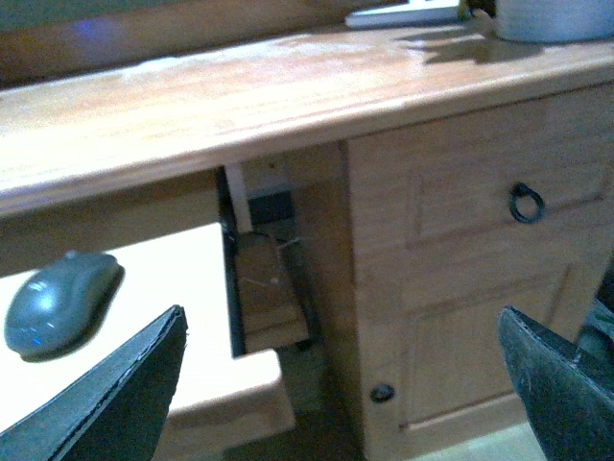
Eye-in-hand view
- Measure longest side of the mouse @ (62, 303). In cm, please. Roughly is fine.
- Roughly 8 cm.
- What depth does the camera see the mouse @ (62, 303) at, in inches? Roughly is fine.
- Estimated at 9 in.
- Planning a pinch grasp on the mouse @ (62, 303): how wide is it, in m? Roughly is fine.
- I'd estimate 0.05 m.
